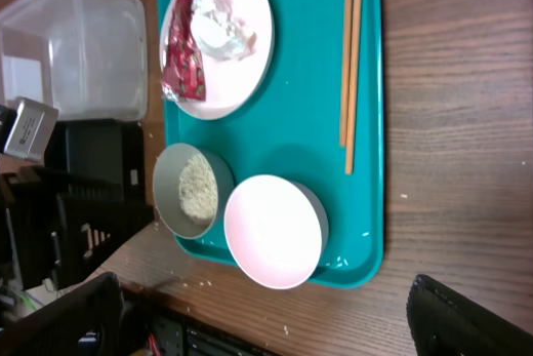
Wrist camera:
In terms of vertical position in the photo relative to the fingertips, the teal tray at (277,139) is further up.
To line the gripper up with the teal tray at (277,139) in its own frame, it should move 0.5 inches to the right and 2.2 inches down.
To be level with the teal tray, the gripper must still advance 11.6 inches.
